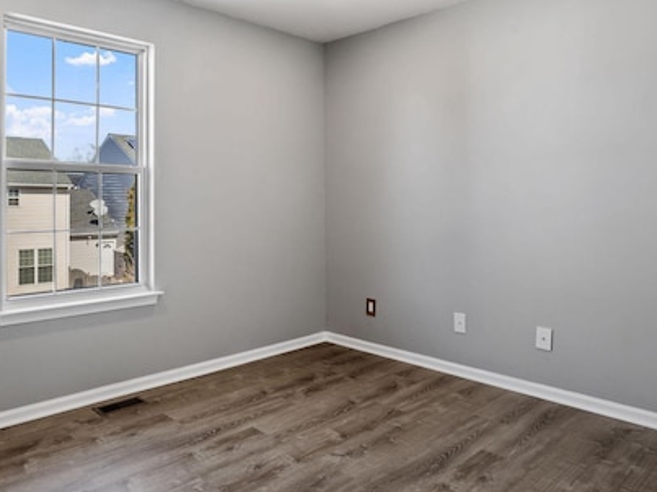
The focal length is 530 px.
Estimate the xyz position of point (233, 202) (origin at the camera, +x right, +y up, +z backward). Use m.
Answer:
(-0.67, 0.31, -3.69)

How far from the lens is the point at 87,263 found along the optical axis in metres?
2.99

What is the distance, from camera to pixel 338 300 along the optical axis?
4.39 m

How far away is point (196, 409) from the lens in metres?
2.94

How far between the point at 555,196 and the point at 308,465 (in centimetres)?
204

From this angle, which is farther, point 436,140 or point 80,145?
point 436,140

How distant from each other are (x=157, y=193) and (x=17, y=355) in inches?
47.7

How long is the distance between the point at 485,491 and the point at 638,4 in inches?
98.4

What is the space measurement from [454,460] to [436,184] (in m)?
1.83

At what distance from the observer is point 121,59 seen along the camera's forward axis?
308 centimetres

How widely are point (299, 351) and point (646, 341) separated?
7.20 feet

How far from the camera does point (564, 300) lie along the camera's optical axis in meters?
3.26

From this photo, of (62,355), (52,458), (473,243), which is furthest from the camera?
(473,243)

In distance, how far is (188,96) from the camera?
333 cm

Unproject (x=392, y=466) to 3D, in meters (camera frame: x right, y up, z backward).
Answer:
(0.26, -0.96, -2.44)

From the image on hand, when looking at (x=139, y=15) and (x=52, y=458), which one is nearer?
(x=52, y=458)

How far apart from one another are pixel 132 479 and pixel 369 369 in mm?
1928

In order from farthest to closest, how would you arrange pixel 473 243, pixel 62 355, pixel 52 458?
pixel 473 243, pixel 62 355, pixel 52 458

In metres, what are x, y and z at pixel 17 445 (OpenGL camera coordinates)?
(-1.47, -0.94, -2.40)

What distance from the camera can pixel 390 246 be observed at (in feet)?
13.2

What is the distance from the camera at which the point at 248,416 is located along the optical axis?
9.50ft

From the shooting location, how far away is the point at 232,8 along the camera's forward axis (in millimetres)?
3443
